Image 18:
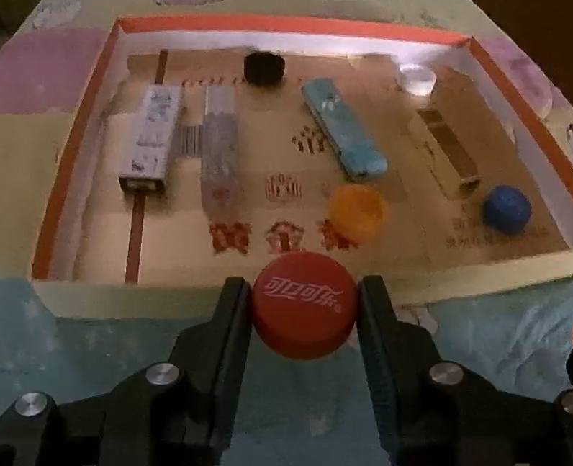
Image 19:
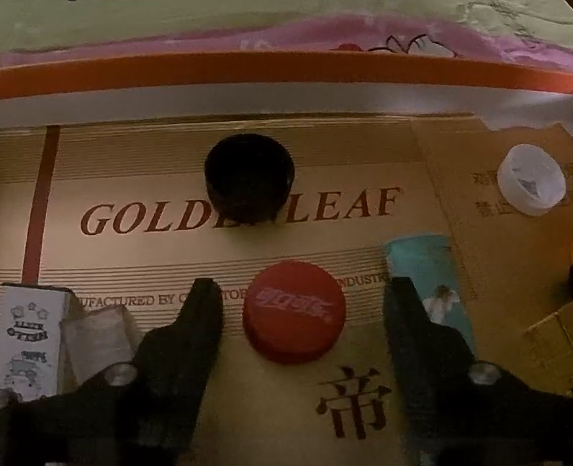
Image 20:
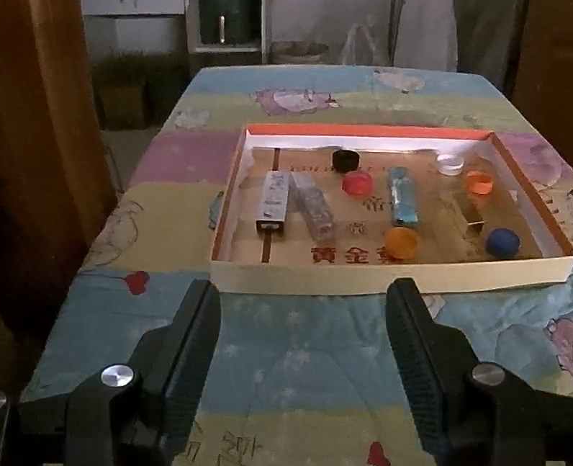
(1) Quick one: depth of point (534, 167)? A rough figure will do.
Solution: 0.48 m.
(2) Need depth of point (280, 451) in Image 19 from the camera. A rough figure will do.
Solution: 0.11 m.
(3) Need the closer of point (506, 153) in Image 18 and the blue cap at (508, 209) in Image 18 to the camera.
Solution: The blue cap at (508, 209) in Image 18.
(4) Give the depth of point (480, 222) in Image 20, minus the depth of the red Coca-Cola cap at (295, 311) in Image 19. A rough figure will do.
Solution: 0.25 m.
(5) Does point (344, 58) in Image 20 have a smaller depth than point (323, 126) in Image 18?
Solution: No.
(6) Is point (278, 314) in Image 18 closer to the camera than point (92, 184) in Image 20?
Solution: Yes.
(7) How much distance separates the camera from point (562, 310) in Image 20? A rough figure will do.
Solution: 0.31 m.
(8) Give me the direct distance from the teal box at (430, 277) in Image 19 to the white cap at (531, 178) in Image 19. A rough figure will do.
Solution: 0.07 m.
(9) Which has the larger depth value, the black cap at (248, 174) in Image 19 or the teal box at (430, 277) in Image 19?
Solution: The black cap.
